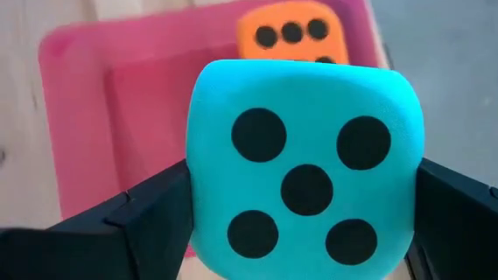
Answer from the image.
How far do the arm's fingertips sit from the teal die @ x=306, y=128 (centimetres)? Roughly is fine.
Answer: roughly 3 centimetres
